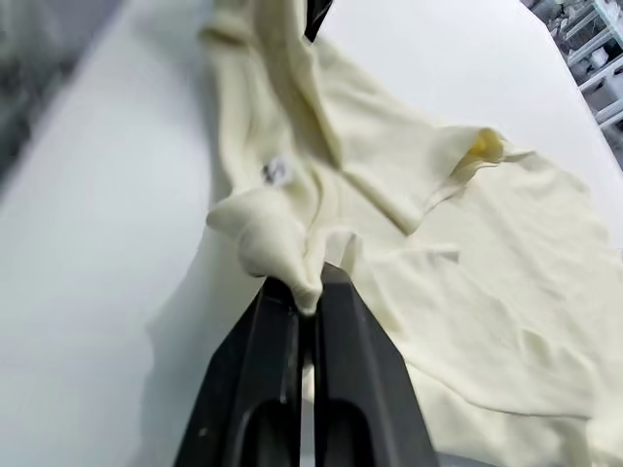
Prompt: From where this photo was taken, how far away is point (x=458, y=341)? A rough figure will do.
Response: 16 cm

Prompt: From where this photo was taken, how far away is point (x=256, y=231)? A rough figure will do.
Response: 8 cm

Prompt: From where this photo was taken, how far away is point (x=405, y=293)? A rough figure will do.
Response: 15 cm

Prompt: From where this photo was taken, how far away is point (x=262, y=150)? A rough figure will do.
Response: 15 cm

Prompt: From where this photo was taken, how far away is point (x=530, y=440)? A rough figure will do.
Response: 15 cm

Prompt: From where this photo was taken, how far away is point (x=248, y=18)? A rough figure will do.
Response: 16 cm

